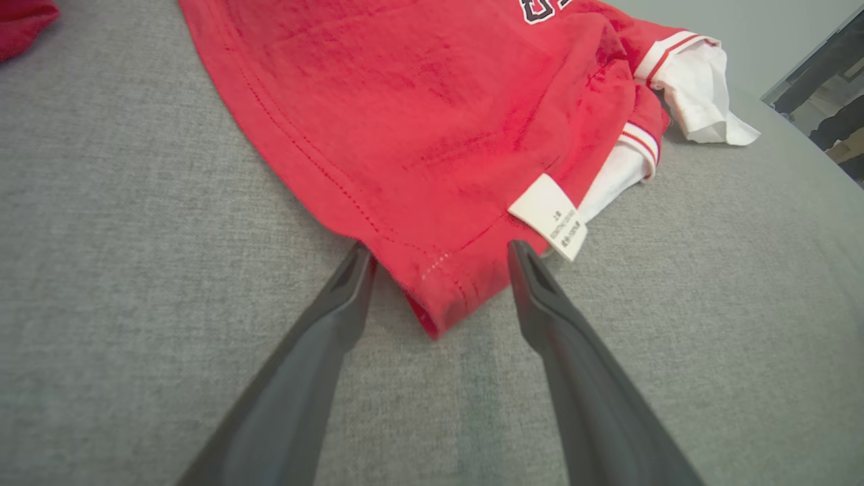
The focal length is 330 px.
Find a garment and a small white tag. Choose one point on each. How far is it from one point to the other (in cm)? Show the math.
Garment: at (409, 103), depth ≈ 14.4 cm
Small white tag: at (544, 208), depth ≈ 13.1 cm
Difference in the image plane ≈ 7.2 cm
Depth difference = 14.4 - 13.1 = 1.3 cm
Total distance = √(difference in the image plane² + depth difference²) = √(7.2² + 1.3²) = 7.3 cm
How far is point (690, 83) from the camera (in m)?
0.233
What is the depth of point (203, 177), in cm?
11.2
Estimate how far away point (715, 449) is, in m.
0.127
